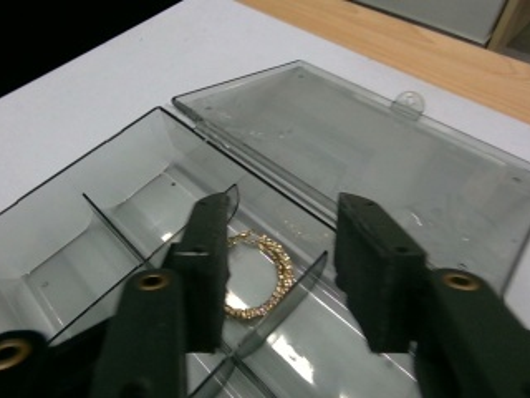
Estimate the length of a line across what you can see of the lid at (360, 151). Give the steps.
True size ~ 19.0 cm
Endpoints: (221, 85), (529, 231)
Apparent size = sqrt((529 - 221)**2 + (231 - 85)**2) = 341 px
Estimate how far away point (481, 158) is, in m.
0.208
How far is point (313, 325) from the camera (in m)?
0.162
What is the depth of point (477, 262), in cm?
17.4
